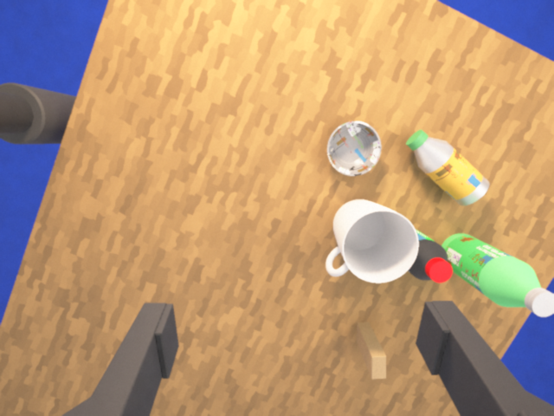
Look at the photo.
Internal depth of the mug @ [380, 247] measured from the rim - 116 mm
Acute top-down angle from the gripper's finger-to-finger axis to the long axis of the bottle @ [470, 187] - 40 degrees
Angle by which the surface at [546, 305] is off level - 0 degrees
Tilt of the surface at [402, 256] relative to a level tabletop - 87 degrees
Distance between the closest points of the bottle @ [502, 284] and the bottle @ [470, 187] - 54 mm
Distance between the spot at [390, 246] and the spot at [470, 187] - 143 mm
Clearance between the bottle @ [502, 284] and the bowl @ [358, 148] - 183 mm
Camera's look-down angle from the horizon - 79 degrees
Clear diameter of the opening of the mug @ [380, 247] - 97 mm
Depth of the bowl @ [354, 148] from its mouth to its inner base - 25 mm
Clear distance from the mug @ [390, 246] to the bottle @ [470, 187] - 82 mm
